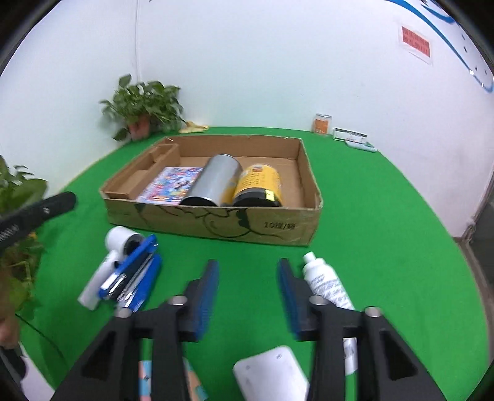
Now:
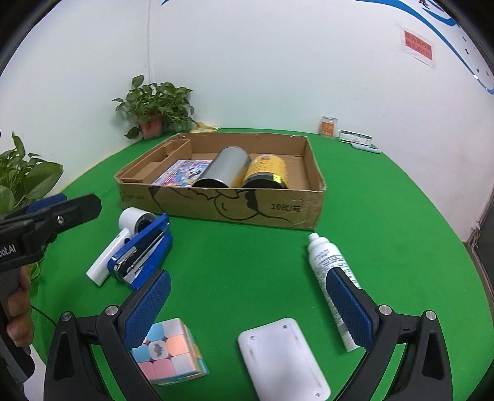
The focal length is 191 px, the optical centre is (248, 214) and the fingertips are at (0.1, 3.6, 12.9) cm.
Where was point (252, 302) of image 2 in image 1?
[247, 330]
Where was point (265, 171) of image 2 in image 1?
[257, 186]
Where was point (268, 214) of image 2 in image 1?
[261, 232]
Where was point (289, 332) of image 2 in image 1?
[283, 362]
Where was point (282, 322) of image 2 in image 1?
[276, 350]
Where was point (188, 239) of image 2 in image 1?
[177, 261]
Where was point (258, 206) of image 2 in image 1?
[250, 224]
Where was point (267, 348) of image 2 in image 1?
[263, 378]
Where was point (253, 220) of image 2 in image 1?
[245, 237]
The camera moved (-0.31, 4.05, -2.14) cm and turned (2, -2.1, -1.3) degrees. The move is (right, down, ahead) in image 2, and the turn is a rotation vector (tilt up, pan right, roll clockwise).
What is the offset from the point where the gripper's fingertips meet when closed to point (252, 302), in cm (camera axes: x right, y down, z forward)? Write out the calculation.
Same point in image 1: (247, 330)
Lens distortion: too large to triangulate
Depth ≈ 22.6 cm
Right of the camera ≈ 0.6 cm
Down from the camera ≈ 11.3 cm
From the fingertips = (right, down, depth) - fingertips = (0.6, 11.3, 22.6) - (0.1, 3.6, 12.9) = (0.5, 7.7, 9.7) cm
Between the fingers? no
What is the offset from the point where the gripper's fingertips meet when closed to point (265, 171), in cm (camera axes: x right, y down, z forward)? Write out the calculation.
Same point in image 1: (257, 186)
Lens distortion: small
Corrected for the turn = (257, 186) rotated by (-2, 2.1, 1.3) degrees = (265, 193)
Parallax in y = 193 - 171 = 22 px
Pixels from centre = 193 - 214 = -21 px
Depth = (focal length × move down - pixels from centre × move ahead) / parallax = (191 × 4.05 - (-21) × (-2.14)) / 22 = (773.55 - 44.94) / 22 = 728.61 / 22 = 33.1 cm
Right of the camera ≈ 3.0 cm
Down from the camera ≈ -7.7 cm
From the fingertips = (right, down, depth) - fingertips = (3.0, -7.7, 33.1) - (0.1, 3.6, 12.9) = (2.9, -11.3, 20.2) cm
Between the fingers? no
